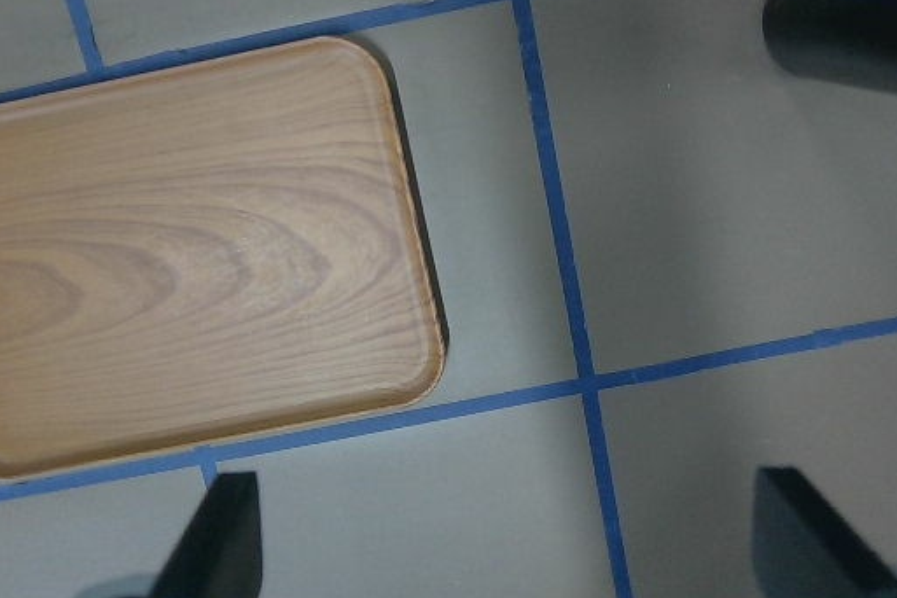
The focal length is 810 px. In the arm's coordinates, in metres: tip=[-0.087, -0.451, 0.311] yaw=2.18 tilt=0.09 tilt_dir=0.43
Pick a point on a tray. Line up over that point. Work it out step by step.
Tray: at (166, 257)
Spot straight below the gripper: (468, 192)
Error right in the image ≈ -0.179 m
Error up in the image ≈ -0.038 m
Image right, in the arm's axes = (cos(yaw), sin(yaw)) = (cos(2.18), sin(2.18)) = (-0.572, 0.820)
Image up, in the arm's axes = (-sin(yaw), cos(yaw)) = (-0.820, -0.572)
Move = error right * image right + error up * image up = -0.179 * (-0.572, 0.820) + (-0.038) * (-0.820, -0.572) = (0.134, -0.125) m
Target = tip + move = (-0.087, -0.451) + (0.134, -0.125) = (0.047, -0.576) m
Distance to move = sqrt(0.134^2 + (-0.125)^2) = 0.183 m
Lined up before the move (within 0.02 m)? 0.183 >= 0.02, so no
